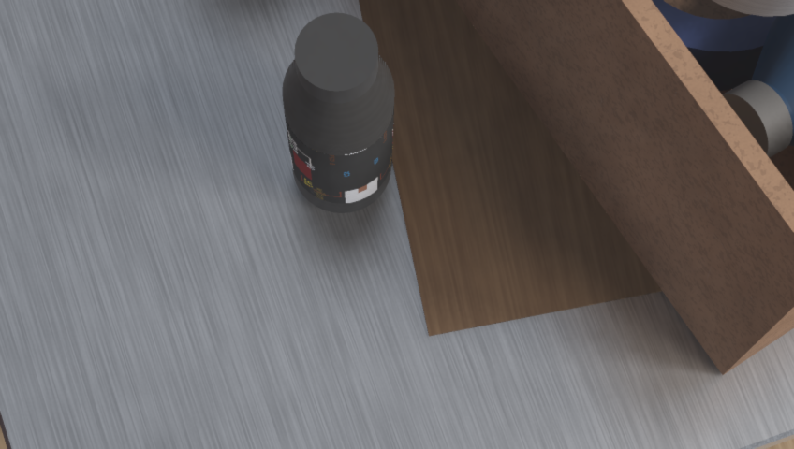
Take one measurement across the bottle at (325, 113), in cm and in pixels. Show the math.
Actual size ≈ 4.1 cm
Endpoints: (285, 113), (393, 113)
Size in the image = 393 − 285 = 108 px
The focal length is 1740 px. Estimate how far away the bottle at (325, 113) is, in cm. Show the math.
Distance from the camera = focal length × actual size / size in the image = 1740 × 4.1 / 108 = 66.1 cm
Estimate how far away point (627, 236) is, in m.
0.734
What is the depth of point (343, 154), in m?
0.665
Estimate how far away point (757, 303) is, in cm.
63.5
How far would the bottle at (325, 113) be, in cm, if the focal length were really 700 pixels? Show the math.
Distance from the camera = focal length × actual size / size in the image = 700 × 4.1 / 108 = 26.6 cm
